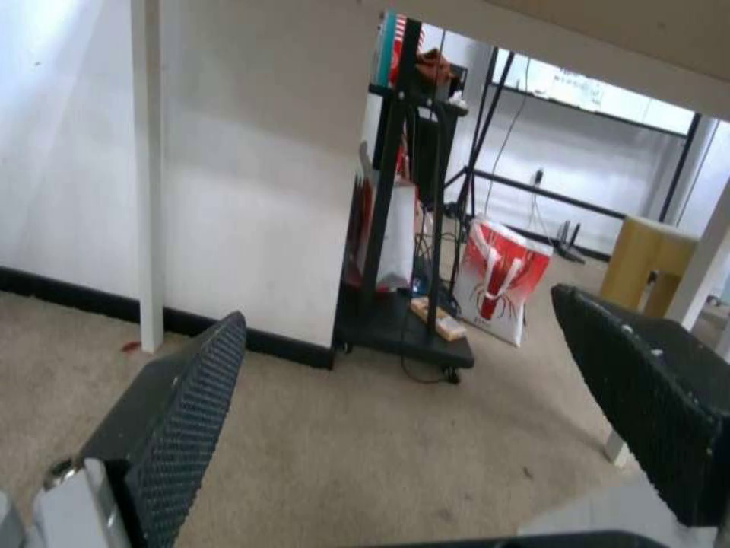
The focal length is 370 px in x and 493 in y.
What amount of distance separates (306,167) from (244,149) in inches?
5.41

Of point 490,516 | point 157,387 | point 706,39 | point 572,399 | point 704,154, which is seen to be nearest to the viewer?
point 157,387

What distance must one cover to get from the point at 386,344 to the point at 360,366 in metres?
0.084

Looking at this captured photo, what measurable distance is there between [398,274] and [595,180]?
8.279 ft

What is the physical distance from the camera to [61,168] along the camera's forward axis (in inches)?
32.26

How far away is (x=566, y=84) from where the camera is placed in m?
2.420

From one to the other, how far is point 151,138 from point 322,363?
539 millimetres

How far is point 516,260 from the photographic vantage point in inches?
50.50

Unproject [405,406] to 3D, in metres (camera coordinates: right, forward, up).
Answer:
(0.100, 0.925, -0.236)

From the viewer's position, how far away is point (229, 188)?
32.75 inches

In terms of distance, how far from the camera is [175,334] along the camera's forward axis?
922mm

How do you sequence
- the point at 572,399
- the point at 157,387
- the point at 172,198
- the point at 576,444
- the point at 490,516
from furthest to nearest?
the point at 572,399
the point at 576,444
the point at 172,198
the point at 490,516
the point at 157,387

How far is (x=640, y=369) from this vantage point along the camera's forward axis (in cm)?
7.9

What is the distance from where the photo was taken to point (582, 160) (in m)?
2.841

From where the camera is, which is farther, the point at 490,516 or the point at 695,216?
the point at 695,216

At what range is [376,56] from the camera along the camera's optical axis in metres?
0.936

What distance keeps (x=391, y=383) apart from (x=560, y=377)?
665mm

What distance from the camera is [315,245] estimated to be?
2.861ft

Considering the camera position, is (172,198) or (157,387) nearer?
(157,387)

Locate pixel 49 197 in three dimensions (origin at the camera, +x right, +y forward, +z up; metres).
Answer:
(-0.731, 0.838, 0.145)

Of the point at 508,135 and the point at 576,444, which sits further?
the point at 508,135

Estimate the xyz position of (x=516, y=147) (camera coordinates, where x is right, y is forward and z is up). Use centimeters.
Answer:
(115.4, 280.7, 76.6)

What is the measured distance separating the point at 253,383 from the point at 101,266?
43.6 centimetres
